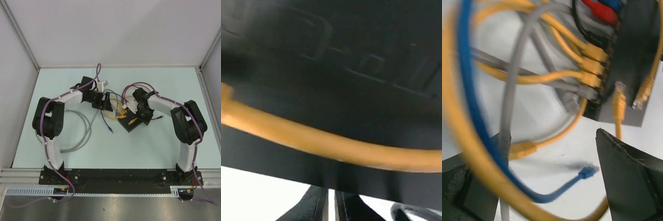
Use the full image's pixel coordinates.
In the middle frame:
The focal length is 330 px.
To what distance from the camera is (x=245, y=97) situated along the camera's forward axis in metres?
0.095

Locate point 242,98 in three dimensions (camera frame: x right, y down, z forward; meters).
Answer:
(-0.025, -0.003, 0.095)

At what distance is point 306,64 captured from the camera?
89mm

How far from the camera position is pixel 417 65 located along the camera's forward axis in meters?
0.090

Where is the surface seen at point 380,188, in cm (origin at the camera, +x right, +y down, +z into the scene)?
(1.8, 2.9, 11.9)

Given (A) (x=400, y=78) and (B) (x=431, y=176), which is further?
(B) (x=431, y=176)

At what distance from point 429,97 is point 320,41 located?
3.6 cm

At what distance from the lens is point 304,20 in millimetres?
82

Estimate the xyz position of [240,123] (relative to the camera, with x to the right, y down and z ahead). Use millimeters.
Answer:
(-24, 3, 86)

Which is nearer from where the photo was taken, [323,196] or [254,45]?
[254,45]

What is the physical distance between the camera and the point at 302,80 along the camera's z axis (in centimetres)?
9.2

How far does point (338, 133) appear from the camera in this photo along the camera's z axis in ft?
0.342

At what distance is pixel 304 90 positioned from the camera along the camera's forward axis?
0.094 meters

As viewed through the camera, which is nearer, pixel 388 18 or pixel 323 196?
pixel 388 18

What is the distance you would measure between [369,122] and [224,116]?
43 mm

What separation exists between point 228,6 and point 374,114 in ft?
0.162

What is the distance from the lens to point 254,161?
0.111 metres

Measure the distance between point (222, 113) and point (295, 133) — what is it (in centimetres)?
2.0

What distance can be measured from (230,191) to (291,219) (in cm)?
7.7

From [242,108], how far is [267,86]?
11mm

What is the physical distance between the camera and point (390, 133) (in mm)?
105
